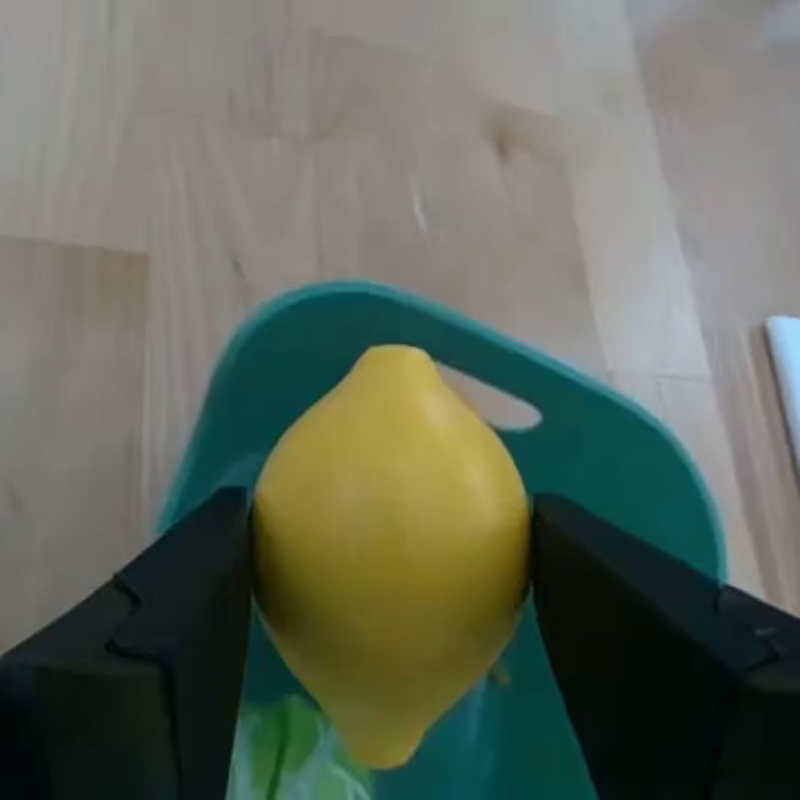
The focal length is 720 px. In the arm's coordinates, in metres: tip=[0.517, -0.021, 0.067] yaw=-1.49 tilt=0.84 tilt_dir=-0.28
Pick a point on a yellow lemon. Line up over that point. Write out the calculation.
Yellow lemon: pixel (390, 534)
Spot straight below the gripper: (408, 533)
Gap right in the image ≈ -0.009 m
Gap up in the image ≈ -0.005 m
Image right, in the arm's axes = (cos(yaw), sin(yaw)) = (cos(-1.49), sin(-1.49)) = (0.081, -0.997)
Image up, in the arm's axes = (-sin(yaw), cos(yaw)) = (0.997, 0.081)
Move = gap right × image right + gap up × image up = -0.009 × (0.081, -0.997) + (-0.005) × (0.997, 0.081) = (-0.006, 0.009) m
Goal = tip + move = (0.517, -0.021) + (-0.006, 0.009) = (0.511, -0.012) m
Distance to move = √((-0.006)² + 0.009²) = 0.011 m
Already lined up (within 0.02 m)? 0.011 < 0.02, so yes
